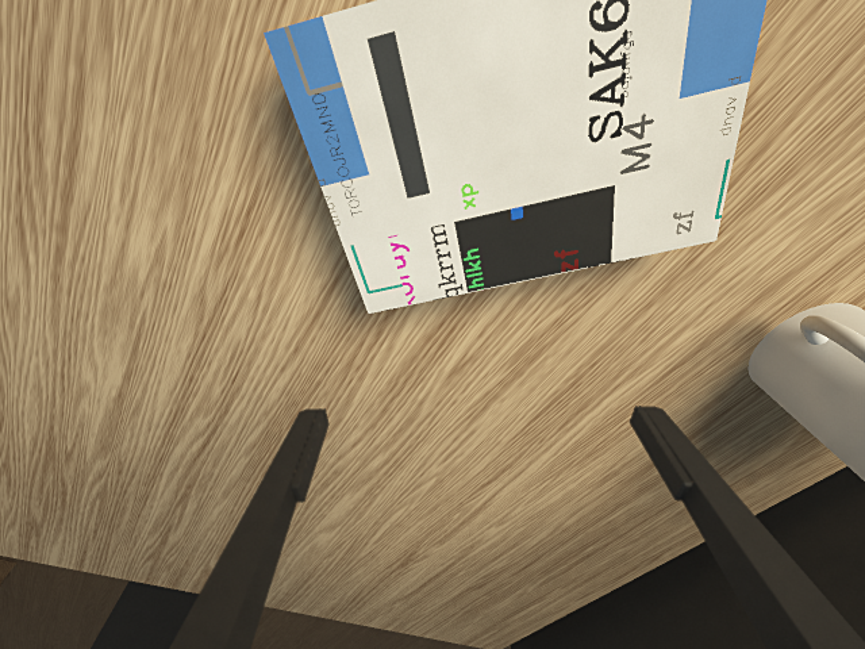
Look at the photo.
Query: If we only count the gripper's forward direction, how far is the mug near column 819, row 376 from the fingertips?
Result: 12.0 cm
Query: How far is the mug near column 819, row 376 displaced sideways from the gripper fingers?
Result: right by 23.6 cm
Query: How much space is there between your fingertips and the surface at column 45, row 88?
Result: 25.4 cm
Query: How far is the book near column 516, row 133 from where the fingertips are?
Result: 13.2 cm
Query: Can you tell how far the surface at column 198, row 296 is from the camera?
Result: 24.3 cm
